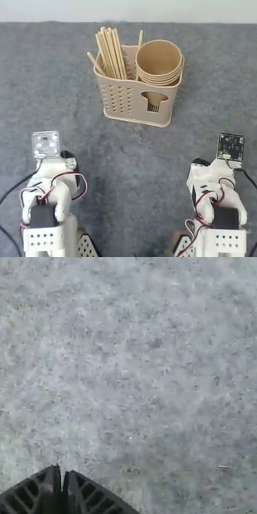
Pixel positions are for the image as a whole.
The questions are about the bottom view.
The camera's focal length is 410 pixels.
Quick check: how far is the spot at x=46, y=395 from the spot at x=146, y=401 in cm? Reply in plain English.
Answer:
About 4 centimeters, straight-line.
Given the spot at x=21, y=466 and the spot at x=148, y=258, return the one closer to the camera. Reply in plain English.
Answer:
The nearer one is the spot at x=21, y=466.
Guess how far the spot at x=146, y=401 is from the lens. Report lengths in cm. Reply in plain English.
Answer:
It's 17 centimeters away.
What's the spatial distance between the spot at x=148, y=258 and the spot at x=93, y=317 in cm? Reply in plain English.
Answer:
Roughly 4 centimeters in a straight line.
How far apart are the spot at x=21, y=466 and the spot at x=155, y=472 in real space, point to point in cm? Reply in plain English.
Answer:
It's about 5 centimeters.
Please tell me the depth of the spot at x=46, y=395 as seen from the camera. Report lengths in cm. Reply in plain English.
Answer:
That's 17 centimeters.
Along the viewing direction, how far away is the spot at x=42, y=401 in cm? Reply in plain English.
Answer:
It's about 17 centimeters away.
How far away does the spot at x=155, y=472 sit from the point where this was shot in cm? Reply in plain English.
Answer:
Estimated at 16 centimeters.
